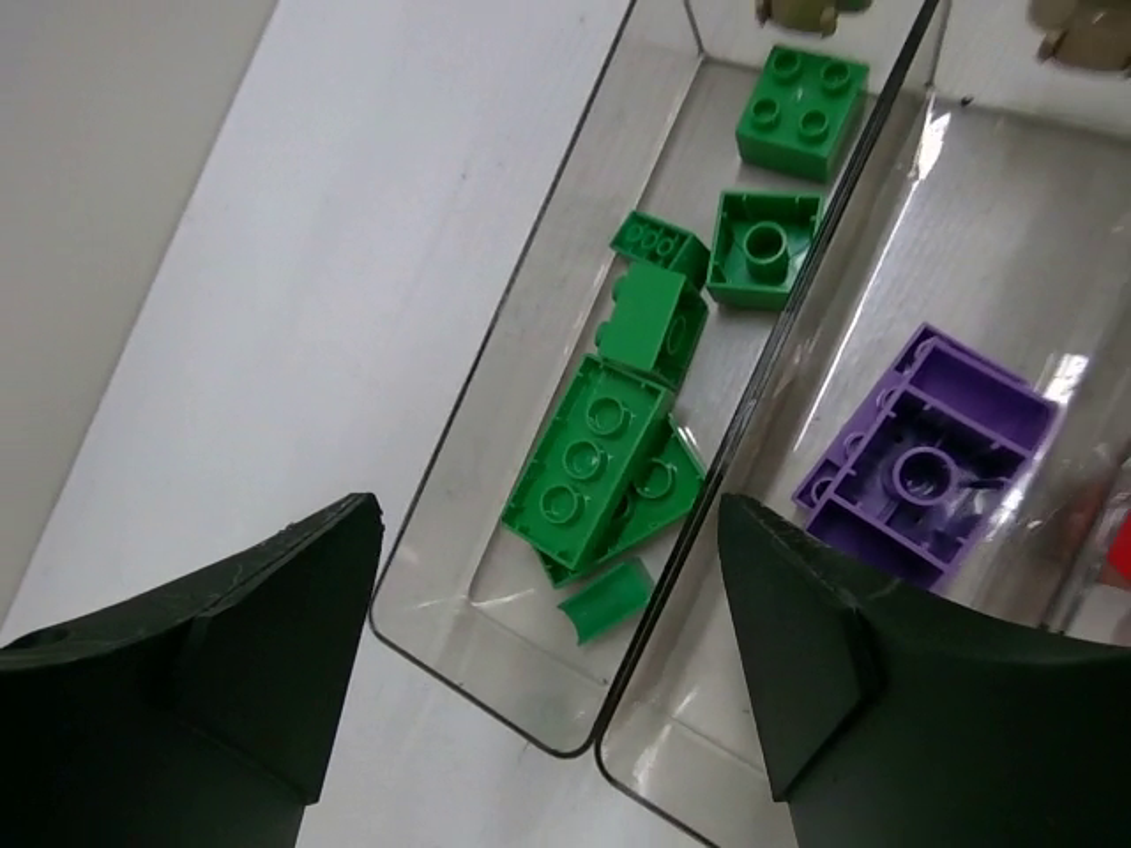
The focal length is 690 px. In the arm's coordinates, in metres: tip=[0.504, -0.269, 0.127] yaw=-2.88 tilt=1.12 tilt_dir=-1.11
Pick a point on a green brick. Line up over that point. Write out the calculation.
Green brick: at (649, 336)
Where the gripper would land: (654, 528)
Gap right in the picture ≈ 0.007 m
Gap up in the picture ≈ 0.058 m
Picture right, in the arm's axes = (cos(yaw), sin(yaw)) = (cos(-2.88), sin(-2.88)) = (-0.966, -0.259)
Picture up, in the arm's axes = (-sin(yaw), cos(yaw)) = (0.259, -0.966)
Move = gap right × picture right + gap up × picture up = 0.007 × (-0.966, -0.259) + 0.058 × (0.259, -0.966) = (0.008, -0.058) m
Goal = tip + move = (0.504, -0.269) + (0.008, -0.058) = (0.512, -0.327) m
Length of the move = √(0.008² + (-0.058)²) = 0.059 m
Lined up already (within 0.02 m)? 0.059 ≥ 0.02, so no
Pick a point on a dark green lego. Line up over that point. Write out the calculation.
Dark green lego: at (803, 113)
Where the gripper would land: (654, 528)
Gap right in the picture ≈ 0.058 m
Gap up in the picture ≈ 0.127 m
Picture right, in the arm's axes = (cos(yaw), sin(yaw)) = (cos(-2.88), sin(-2.88)) = (-0.966, -0.259)
Picture up, in the arm's axes = (-sin(yaw), cos(yaw)) = (0.259, -0.966)
Move = gap right × picture right + gap up × picture up = 0.058 × (-0.966, -0.259) + 0.127 × (0.259, -0.966) = (-0.023, -0.138) m
Goal = tip + move = (0.504, -0.269) + (-0.023, -0.138) = (0.481, -0.407) m
Length of the move = √((-0.023)² + (-0.138)²) = 0.140 m
Lined up already (within 0.02 m)? 0.140 ≥ 0.02, so no
